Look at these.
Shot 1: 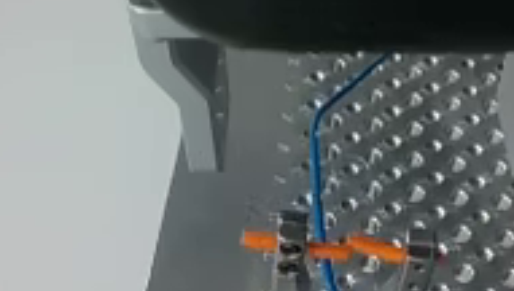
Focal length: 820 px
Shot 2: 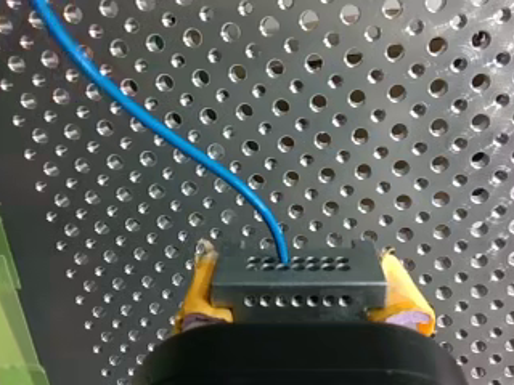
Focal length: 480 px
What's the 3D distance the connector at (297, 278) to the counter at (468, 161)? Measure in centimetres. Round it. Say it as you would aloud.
Eighteen centimetres
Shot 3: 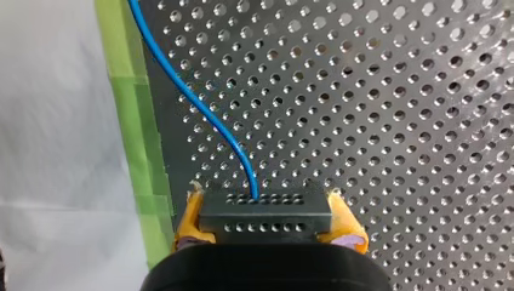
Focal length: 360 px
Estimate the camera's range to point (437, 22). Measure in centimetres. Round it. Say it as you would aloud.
Twenty-seven centimetres
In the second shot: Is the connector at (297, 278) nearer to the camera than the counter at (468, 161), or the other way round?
The connector
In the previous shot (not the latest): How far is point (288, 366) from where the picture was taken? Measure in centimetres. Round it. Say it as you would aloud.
Eight centimetres
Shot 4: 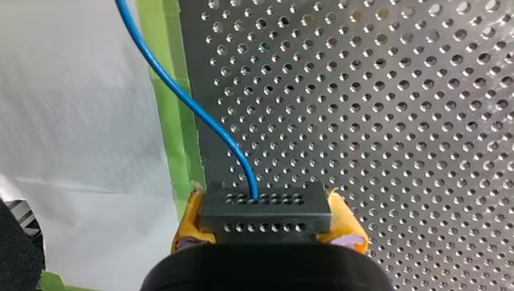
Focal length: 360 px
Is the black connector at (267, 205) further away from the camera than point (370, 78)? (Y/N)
N
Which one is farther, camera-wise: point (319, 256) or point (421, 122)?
Point (421, 122)
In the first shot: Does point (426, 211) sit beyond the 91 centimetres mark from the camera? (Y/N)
N
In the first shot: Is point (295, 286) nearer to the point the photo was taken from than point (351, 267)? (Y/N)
Y
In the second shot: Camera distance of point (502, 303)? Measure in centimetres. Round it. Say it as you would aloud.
Twenty-eight centimetres
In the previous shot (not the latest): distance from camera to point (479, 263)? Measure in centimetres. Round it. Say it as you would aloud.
Thirty-five centimetres
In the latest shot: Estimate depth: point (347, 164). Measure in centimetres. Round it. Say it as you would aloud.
Thirty-seven centimetres
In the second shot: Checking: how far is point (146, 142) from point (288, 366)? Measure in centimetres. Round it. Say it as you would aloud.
Twenty-two centimetres
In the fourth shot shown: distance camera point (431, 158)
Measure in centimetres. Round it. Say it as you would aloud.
Thirty-five centimetres
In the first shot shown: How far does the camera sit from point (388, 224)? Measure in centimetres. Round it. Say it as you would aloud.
Thirty-six centimetres
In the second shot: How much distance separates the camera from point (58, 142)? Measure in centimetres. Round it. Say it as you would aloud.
Twenty-nine centimetres
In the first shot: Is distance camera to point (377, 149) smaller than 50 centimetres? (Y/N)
Y
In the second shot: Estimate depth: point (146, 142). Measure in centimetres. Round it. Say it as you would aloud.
Twenty-eight centimetres
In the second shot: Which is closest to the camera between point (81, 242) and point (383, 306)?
Point (383, 306)
